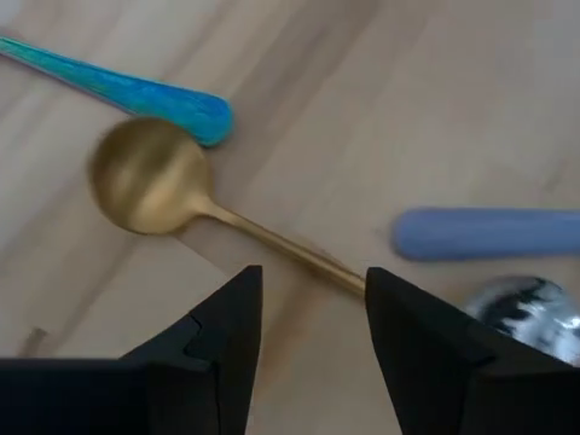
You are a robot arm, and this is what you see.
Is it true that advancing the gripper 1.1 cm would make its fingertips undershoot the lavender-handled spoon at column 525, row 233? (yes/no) Yes
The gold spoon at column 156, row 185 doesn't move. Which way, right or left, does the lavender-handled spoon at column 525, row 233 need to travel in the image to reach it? Left
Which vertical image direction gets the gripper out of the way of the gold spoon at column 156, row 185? Down
